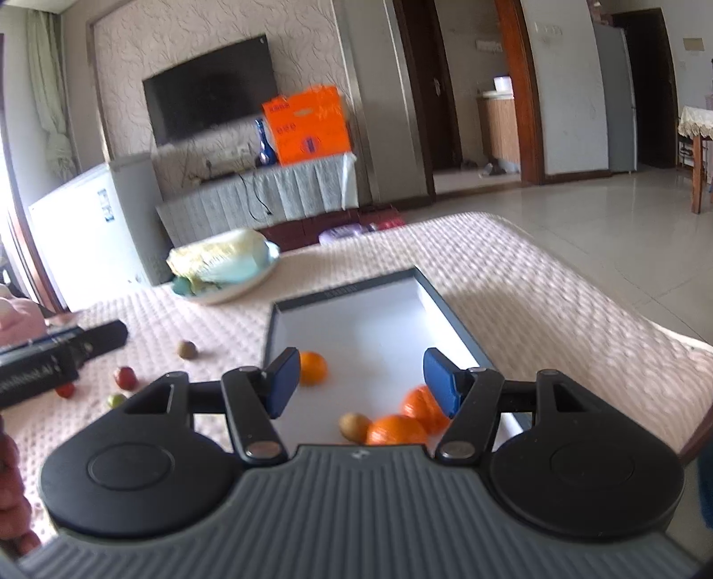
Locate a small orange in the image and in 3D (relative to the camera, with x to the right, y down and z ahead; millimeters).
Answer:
(313, 368), at (-43, 84, 280)

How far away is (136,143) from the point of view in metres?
1.846

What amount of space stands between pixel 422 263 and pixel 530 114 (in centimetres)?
236.7

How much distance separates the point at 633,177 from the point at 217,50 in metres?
3.700

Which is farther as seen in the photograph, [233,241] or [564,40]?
[564,40]

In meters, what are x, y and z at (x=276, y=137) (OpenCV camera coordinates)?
(-0.463, -0.734, 1.647)

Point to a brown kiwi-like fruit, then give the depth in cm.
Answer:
(354,426), 21.6 cm

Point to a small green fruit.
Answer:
(116, 401)

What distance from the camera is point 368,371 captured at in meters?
0.295

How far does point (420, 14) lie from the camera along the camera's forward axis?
2621mm

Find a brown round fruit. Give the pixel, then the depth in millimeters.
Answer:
(187, 349), 358 millimeters

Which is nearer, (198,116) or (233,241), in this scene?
(233,241)

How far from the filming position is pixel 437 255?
1.602ft

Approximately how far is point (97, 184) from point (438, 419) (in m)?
2.003

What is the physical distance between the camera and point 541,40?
1.792 m

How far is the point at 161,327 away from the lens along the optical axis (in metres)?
0.449

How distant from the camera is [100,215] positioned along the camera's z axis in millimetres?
1433

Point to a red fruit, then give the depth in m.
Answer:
(125, 377), 0.312 m

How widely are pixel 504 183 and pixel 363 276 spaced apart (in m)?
2.465

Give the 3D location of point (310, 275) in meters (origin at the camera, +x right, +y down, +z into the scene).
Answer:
(-0.080, 0.004, 0.512)

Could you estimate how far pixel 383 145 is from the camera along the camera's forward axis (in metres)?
2.067

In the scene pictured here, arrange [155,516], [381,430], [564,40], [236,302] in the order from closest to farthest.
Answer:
[155,516], [381,430], [236,302], [564,40]
